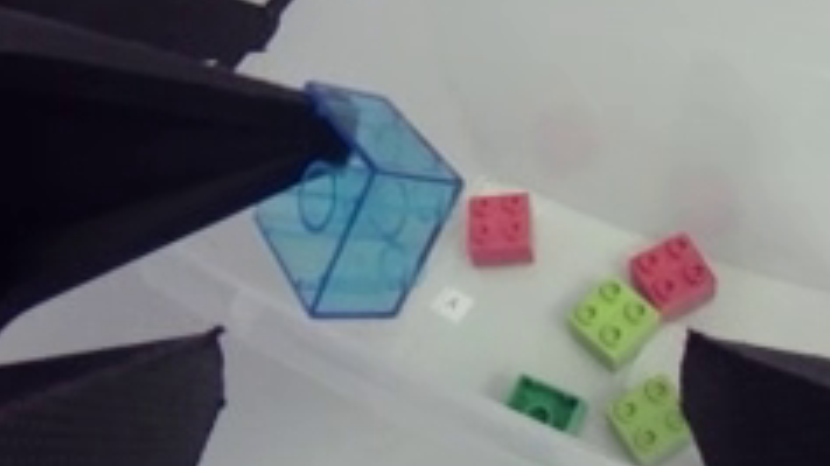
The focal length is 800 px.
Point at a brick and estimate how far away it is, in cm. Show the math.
Position in the image: (358, 208)
Edge pixels: (314, 317), (397, 109)
Span in pixels = √((397 − 314)² + (317 − 109)²) = 224 px
Real span ≈ 4.2 cm
Distance = focal length × real span / span in pixels = 800 × 4.2 / 224 = 15.0 cm
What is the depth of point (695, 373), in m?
0.106
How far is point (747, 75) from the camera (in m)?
0.293
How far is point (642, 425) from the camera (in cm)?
32.4
